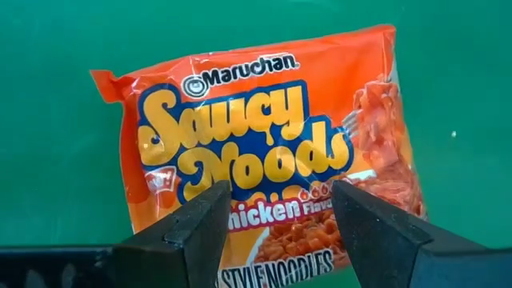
Report the horizontal and vertical correction that brings the gripper in line with the pale multicoloured Maruchan packet near (x=273, y=117). A rough figure will do. Left: 0 cm; up: 3 cm
Measured only along the gripper's pointing direction, how far away from the fingertips is the pale multicoloured Maruchan packet near (x=273, y=117)? A rough figure will do. ~1 cm
